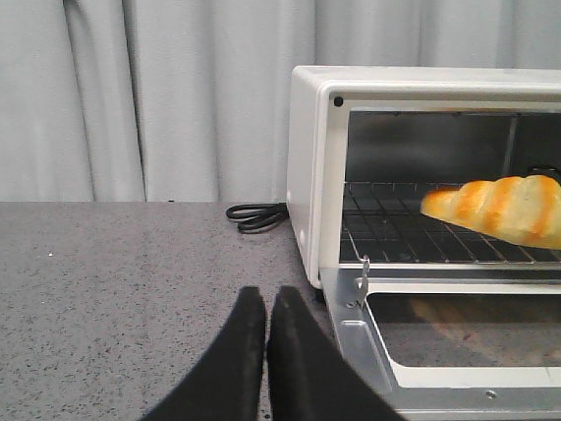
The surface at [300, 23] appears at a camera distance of 25 in.
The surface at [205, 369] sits 3 in from the camera.
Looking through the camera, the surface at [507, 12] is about 25 in away.
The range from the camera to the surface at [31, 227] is 24 in.
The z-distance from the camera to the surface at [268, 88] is 27 in.
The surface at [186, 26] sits 24 in from the camera.
